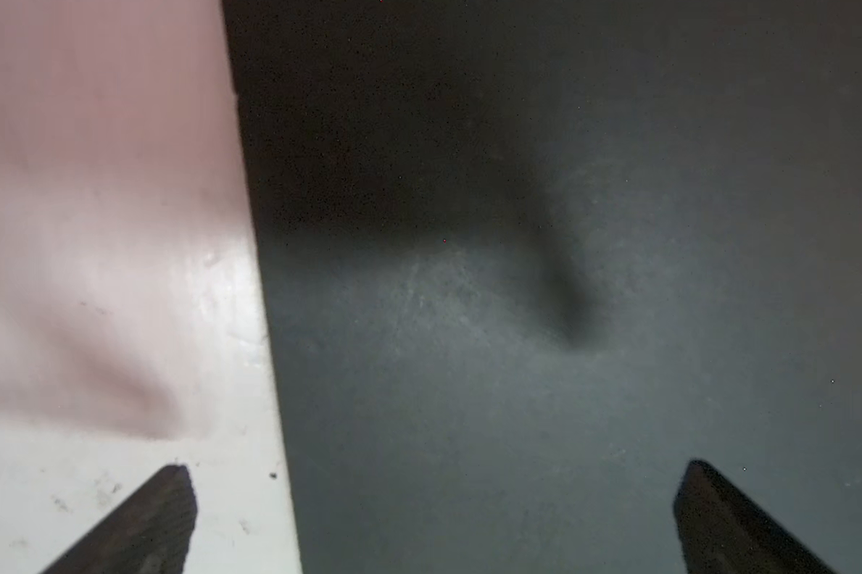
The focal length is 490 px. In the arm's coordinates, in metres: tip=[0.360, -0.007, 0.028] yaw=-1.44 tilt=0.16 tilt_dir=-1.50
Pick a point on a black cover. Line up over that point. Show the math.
Black cover: at (630, 95)
Going straight down, the gripper lands at: (407, 422)
Offset right in the image: about 0.039 m
Offset up in the image: about 0.068 m
Image right, in the arm's axes = (cos(yaw), sin(yaw)) = (cos(-1.44), sin(-1.44)) = (0.130, -0.991)
Image up, in the arm's axes = (-sin(yaw), cos(yaw)) = (0.991, 0.130)
Move = offset right * image right + offset up * image up = 0.039 * (0.130, -0.991) + 0.068 * (0.991, 0.130) = (0.072, -0.030) m
Target = tip + move = (0.360, -0.007) + (0.072, -0.030) = (0.432, -0.037) m
Length of the move = sqrt(0.072^2 + (-0.030)^2) = 0.078 m
Lined up already (within 0.02 m)? 0.078 >= 0.02, so no
